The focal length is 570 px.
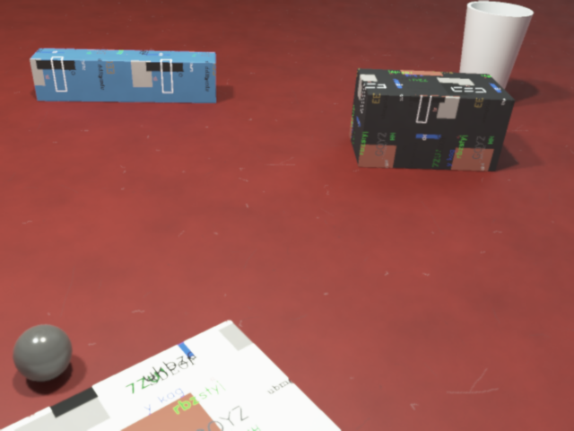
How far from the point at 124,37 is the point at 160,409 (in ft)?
2.207

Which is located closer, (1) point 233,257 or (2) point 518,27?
(1) point 233,257

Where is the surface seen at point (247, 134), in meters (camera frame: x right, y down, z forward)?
(-0.040, -0.081, 0.572)

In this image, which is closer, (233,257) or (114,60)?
(233,257)

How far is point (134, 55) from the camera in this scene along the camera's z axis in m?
0.617

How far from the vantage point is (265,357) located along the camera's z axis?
321mm

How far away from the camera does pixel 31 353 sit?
283mm

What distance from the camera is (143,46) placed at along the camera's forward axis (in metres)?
0.801

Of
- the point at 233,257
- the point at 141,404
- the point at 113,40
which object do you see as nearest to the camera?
the point at 141,404

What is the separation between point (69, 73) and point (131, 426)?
0.436 m

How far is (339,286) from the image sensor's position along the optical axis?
377 millimetres

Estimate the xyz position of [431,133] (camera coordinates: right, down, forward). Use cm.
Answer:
(12.8, -7.3, 50.8)

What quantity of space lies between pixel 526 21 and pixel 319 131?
0.824ft

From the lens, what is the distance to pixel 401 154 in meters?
0.519

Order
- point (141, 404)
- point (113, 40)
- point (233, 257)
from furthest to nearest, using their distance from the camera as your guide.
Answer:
point (113, 40) → point (233, 257) → point (141, 404)

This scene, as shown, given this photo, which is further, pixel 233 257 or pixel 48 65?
pixel 48 65

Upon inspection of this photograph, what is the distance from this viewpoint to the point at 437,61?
0.815 meters

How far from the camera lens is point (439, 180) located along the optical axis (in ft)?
1.675

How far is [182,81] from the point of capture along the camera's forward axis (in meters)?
0.618

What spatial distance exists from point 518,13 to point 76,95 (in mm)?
494

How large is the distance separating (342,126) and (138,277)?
0.306m

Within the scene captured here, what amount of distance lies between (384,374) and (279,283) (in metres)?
0.095

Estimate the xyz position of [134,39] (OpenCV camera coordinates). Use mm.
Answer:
(-221, -254, 828)
